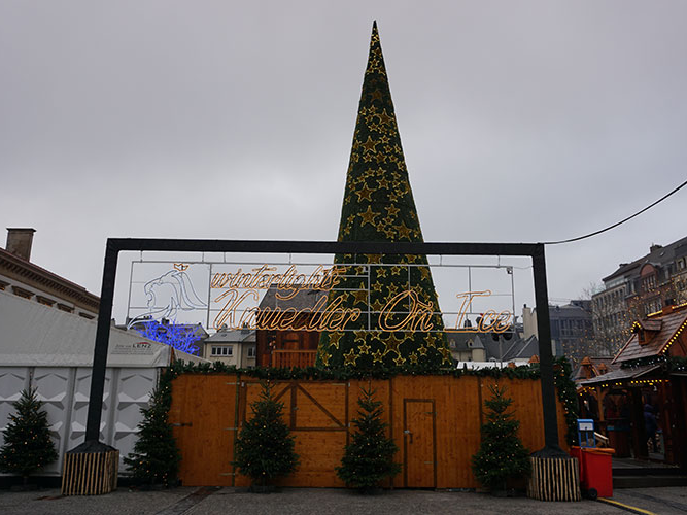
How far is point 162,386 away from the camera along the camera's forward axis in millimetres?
12630

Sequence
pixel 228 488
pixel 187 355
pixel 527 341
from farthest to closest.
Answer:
pixel 527 341, pixel 187 355, pixel 228 488

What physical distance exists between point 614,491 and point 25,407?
42.7 ft

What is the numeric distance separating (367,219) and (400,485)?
21.0 feet

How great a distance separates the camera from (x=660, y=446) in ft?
62.4

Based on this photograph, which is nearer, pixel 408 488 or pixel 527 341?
pixel 408 488

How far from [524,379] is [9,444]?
11589 millimetres

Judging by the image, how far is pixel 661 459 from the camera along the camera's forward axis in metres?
15.8

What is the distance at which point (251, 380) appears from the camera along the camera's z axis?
42.2 feet

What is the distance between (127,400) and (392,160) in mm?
8890

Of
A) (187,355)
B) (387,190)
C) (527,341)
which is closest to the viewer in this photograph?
(387,190)

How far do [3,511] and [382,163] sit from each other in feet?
36.4

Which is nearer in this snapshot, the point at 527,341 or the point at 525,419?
the point at 525,419

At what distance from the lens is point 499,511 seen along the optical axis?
987cm

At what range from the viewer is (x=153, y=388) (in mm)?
12735

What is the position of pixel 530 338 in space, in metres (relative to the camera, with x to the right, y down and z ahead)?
(19.76, 8.52, 58.13)

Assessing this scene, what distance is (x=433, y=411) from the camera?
1263 cm

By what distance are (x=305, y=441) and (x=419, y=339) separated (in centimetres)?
360

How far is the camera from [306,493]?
1156 centimetres

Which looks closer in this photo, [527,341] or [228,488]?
[228,488]

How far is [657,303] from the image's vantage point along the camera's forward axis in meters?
57.8

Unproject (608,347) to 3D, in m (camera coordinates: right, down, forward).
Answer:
(24.38, 8.30, 50.67)

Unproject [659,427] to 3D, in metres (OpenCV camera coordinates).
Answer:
(10.57, 5.70, 18.36)
